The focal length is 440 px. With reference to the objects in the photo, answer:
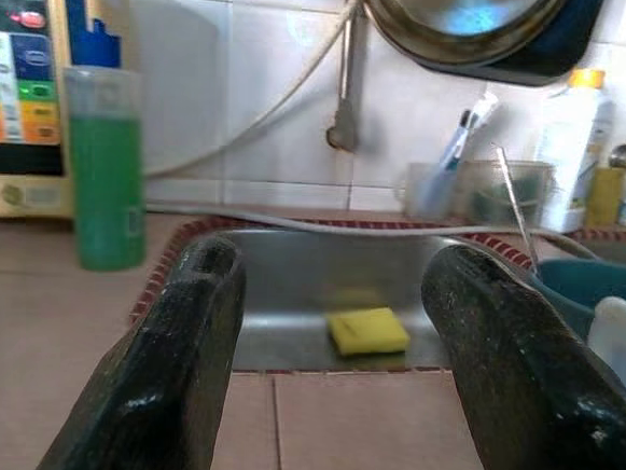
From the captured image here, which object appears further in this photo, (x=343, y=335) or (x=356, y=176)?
(x=356, y=176)

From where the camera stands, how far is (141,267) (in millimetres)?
399

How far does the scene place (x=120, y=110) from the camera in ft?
1.14

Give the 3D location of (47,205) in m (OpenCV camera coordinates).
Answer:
(-0.270, -0.030, 0.432)

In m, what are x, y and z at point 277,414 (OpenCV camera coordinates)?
(-0.019, 0.096, 0.232)

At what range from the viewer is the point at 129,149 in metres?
0.36

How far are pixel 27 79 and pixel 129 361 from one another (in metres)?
0.44

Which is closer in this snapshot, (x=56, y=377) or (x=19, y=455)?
(x=19, y=455)

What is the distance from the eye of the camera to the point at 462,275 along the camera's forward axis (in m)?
0.09

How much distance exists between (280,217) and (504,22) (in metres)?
0.38

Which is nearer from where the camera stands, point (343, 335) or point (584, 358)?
point (584, 358)

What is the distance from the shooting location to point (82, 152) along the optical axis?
0.35m

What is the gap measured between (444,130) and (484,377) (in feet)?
2.08

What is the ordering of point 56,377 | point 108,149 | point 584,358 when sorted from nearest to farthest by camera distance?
point 584,358 < point 56,377 < point 108,149

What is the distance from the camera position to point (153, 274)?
15.28 inches

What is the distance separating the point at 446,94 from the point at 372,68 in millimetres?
121

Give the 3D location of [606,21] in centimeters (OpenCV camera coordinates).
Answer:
(43.8, -32.0, 64.8)

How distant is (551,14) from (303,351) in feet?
1.78

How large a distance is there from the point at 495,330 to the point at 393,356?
0.53 meters

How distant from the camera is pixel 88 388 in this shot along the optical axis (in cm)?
6.0

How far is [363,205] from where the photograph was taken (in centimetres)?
67.6

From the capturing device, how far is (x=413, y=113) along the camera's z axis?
2.111 ft

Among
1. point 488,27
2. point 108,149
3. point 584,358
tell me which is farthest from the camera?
point 488,27
